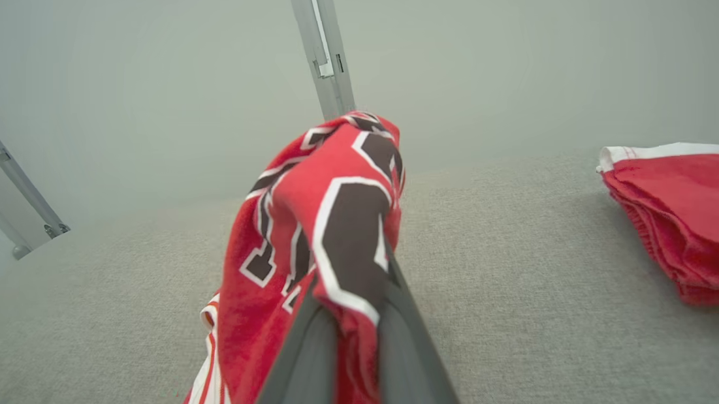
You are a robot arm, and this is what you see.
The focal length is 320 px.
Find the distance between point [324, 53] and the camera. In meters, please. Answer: Close to 0.608 meters.
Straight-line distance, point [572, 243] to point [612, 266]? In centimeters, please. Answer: About 3.3 centimeters apart.
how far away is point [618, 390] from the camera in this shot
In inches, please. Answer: Approximately 6.6 inches.
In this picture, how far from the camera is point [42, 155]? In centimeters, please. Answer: It's 78.9 centimeters away.
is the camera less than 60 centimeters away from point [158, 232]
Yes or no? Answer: Yes
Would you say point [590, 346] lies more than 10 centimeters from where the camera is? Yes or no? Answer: Yes
